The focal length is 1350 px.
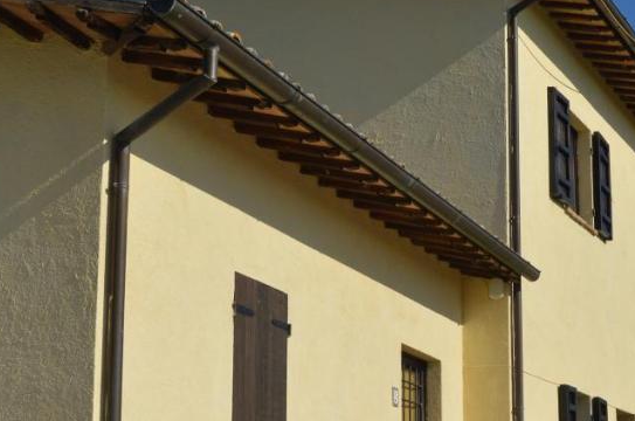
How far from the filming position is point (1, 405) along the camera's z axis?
6302mm

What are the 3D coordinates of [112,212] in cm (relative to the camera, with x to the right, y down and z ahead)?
(-93, 1, 634)

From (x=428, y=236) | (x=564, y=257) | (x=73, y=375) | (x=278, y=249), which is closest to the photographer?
(x=73, y=375)

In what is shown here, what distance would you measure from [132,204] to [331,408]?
2486 millimetres

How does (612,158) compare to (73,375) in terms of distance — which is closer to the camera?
(73,375)

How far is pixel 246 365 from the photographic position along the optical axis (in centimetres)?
734

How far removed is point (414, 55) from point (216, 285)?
486cm

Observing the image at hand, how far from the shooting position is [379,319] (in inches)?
366

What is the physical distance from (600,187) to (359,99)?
292 cm

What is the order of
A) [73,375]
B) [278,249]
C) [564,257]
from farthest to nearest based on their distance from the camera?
[564,257], [278,249], [73,375]

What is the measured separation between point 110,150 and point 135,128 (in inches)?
6.3

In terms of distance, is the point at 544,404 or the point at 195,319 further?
the point at 544,404

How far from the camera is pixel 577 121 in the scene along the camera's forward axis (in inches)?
502

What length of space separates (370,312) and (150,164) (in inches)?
114

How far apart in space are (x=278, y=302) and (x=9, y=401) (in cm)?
198

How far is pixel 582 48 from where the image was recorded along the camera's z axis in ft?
42.4

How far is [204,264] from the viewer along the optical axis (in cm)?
711

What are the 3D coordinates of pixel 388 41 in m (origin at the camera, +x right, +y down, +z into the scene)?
(0.61, -1.45, 11.64)

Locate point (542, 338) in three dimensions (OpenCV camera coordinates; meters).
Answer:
(1.91, 1.09, 11.36)

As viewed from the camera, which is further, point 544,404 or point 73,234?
point 544,404

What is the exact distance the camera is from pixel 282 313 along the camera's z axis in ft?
25.8

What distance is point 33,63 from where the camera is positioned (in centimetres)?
664

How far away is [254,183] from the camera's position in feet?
25.5
